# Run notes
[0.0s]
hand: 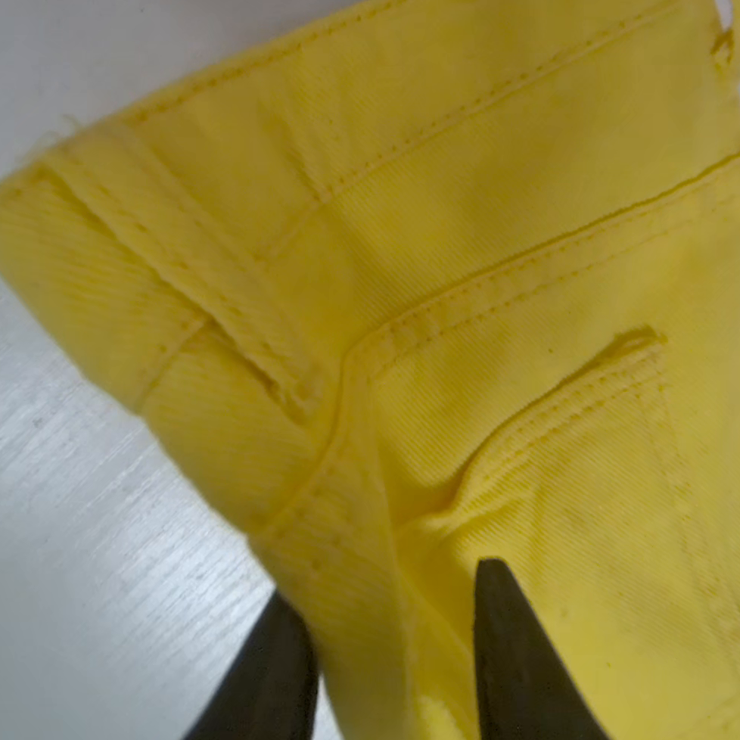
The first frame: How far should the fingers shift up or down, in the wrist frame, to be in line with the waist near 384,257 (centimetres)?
Just 3.5 cm up.
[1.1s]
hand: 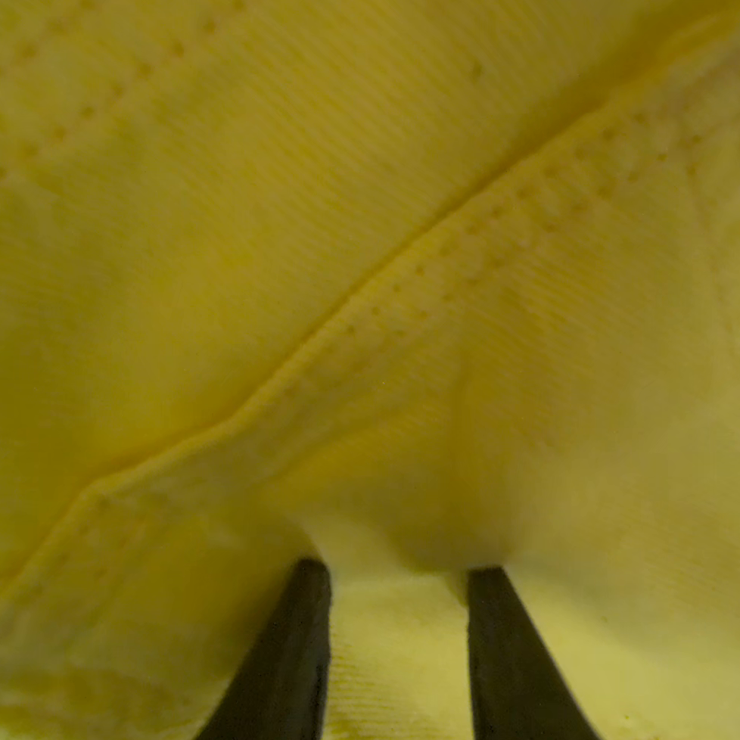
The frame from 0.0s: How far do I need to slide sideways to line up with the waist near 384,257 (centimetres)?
Maybe 0.3 cm to the left.
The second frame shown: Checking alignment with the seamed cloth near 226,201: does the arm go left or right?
That's left.
